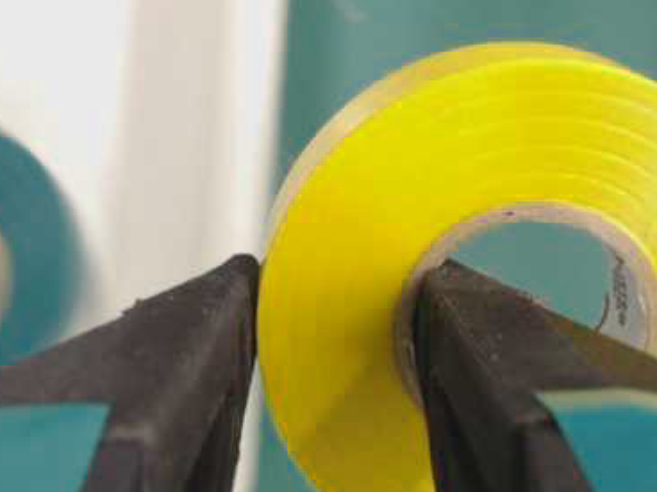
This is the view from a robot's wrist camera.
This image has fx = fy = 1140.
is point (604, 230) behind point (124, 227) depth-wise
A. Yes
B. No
B. No
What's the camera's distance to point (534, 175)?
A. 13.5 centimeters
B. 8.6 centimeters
A. 13.5 centimeters
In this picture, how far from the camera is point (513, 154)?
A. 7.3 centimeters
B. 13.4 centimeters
B. 13.4 centimeters
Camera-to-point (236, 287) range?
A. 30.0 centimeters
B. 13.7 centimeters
B. 13.7 centimeters
